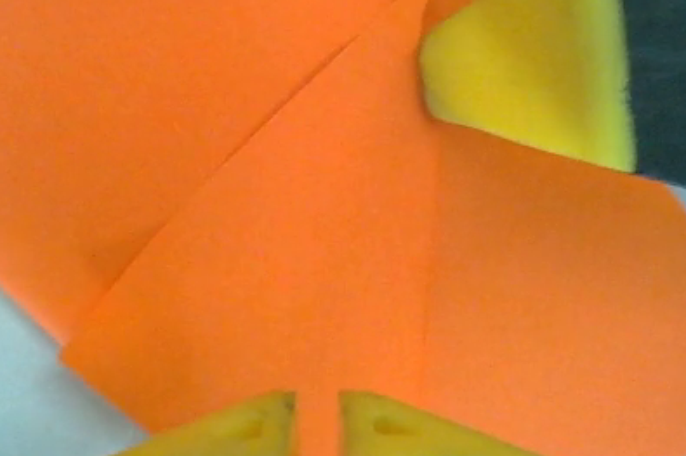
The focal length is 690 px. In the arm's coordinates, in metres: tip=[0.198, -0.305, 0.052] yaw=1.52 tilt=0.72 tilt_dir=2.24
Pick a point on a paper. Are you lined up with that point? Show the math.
Paper: pixel (186, 52)
Where the gripper would land if lowered straight down: (207, 364)
Gap right in the image ~ -0.004 m
Gap up in the image ~ 0.057 m
Image right, in the arm's axes = (cos(yaw), sin(yaw)) = (cos(1.52), sin(1.52)) = (0.051, 0.999)
Image up, in the arm's axes = (-sin(yaw), cos(yaw)) = (-0.999, 0.051)
Move = gap right * image right + gap up * image up = -0.004 * (0.051, 0.999) + 0.057 * (-0.999, 0.051) = (-0.057, -0.001) m
Goal = tip + move = (0.198, -0.305) + (-0.057, -0.001) = (0.141, -0.306) m
Distance to move = sqrt((-0.057)**2 + (-0.001)**2) = 0.057 m
Lined up (within 0.02 m)? 0.057 >= 0.02, so no
